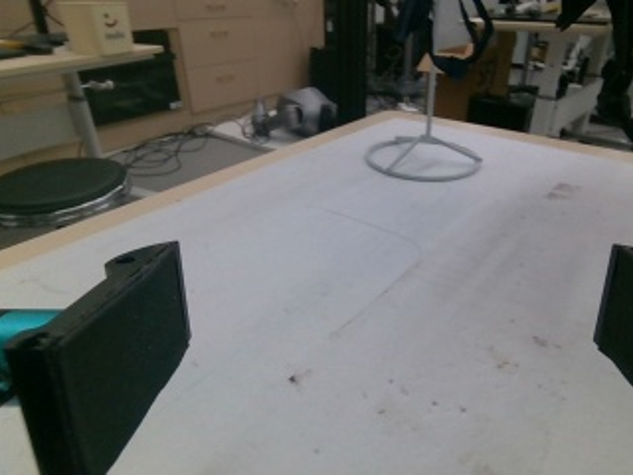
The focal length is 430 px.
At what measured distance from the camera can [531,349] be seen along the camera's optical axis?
24.2 centimetres

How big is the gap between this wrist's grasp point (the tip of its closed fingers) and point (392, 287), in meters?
0.192

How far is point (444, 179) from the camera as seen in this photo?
45.4cm

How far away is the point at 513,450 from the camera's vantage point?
190mm

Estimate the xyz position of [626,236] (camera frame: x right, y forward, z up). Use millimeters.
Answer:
(264, 345, 1)

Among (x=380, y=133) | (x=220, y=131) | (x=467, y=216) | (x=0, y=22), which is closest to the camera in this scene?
(x=467, y=216)

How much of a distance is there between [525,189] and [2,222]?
3.455 ft

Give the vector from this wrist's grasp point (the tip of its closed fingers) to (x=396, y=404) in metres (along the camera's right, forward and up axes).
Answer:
(0.023, 0.103, -0.078)

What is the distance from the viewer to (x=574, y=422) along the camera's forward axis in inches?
7.84

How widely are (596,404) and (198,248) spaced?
290 mm

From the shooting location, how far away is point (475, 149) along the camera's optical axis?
541 mm

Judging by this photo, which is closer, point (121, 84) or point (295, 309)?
point (295, 309)

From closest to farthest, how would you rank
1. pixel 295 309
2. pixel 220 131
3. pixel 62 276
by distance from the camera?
pixel 295 309 < pixel 62 276 < pixel 220 131

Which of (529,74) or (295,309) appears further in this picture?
(529,74)

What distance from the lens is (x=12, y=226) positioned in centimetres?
98.1

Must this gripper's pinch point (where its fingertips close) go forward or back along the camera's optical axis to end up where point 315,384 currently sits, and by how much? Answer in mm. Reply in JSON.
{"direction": "forward", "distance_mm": 117}

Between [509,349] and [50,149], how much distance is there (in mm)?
2081

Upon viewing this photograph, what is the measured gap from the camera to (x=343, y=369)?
0.781 ft

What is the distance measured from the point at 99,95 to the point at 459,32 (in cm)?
248.8

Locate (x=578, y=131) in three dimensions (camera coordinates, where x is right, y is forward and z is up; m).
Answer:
(1.522, 2.373, 0.615)

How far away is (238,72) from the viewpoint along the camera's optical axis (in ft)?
9.513

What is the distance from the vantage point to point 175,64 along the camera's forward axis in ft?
8.613

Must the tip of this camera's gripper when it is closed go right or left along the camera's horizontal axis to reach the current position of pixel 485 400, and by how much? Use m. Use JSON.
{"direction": "right", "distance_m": 0.069}

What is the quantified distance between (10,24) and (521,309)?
8.261 feet

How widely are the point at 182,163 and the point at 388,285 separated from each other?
2.230m

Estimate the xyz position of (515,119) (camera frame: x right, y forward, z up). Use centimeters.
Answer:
(93.4, 194.7, 55.3)

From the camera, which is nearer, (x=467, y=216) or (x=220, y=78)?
(x=467, y=216)
